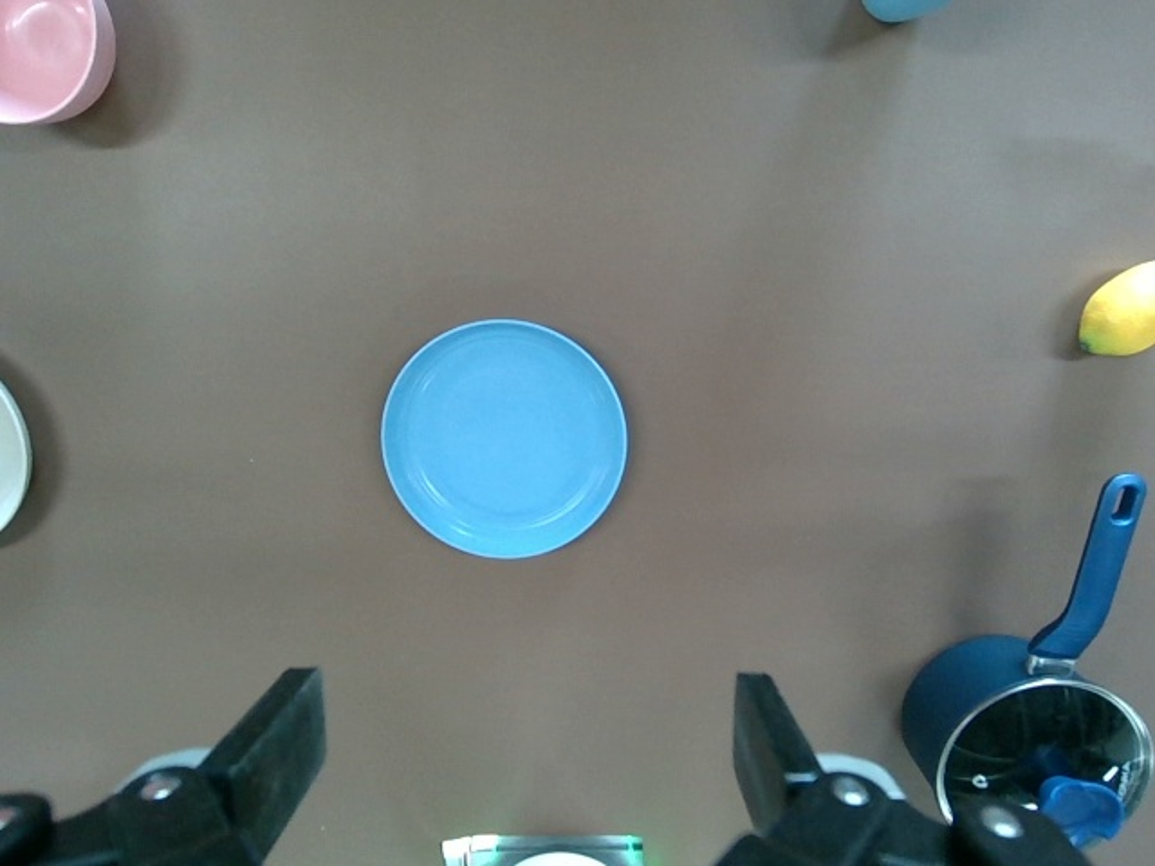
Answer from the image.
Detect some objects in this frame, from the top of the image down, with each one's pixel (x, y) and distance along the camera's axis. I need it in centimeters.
blue plate: [500, 437]; 58.4 cm
white plate: [15, 441]; 57.5 cm
blue plastic object: [1112, 525]; 49.5 cm
blue cup: [1011, 718]; 55.5 cm
blue plastic object: [1087, 812]; 51.5 cm

